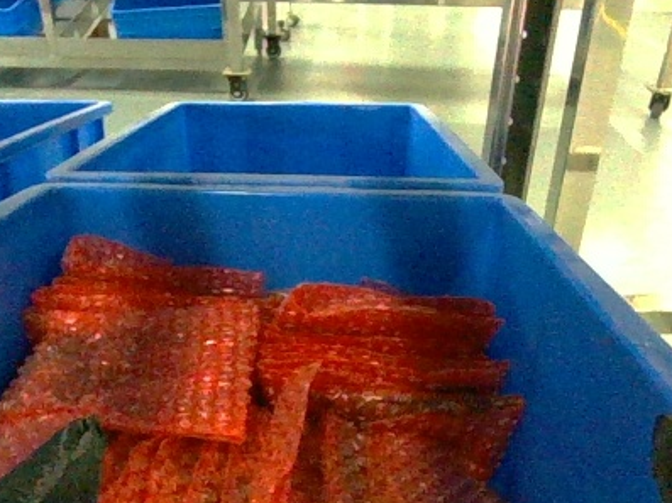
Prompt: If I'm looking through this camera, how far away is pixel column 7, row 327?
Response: about 404 mm

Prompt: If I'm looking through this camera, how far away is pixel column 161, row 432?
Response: about 324 mm

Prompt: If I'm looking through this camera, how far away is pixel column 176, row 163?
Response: about 860 mm

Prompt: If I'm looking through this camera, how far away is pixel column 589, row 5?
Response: about 707 mm

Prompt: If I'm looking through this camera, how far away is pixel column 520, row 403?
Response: about 378 mm

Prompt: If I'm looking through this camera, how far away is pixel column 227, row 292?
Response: about 452 mm

